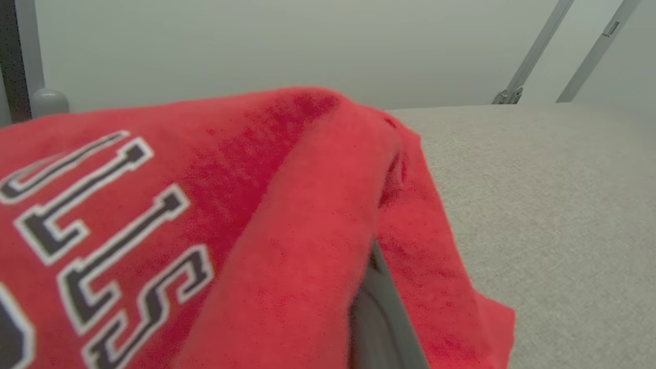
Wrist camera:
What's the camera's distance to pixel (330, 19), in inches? approximately 25.0 in
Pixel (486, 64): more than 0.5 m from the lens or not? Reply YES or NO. YES
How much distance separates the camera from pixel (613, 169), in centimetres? approximately 41.9 cm
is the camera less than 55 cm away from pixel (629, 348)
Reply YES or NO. YES
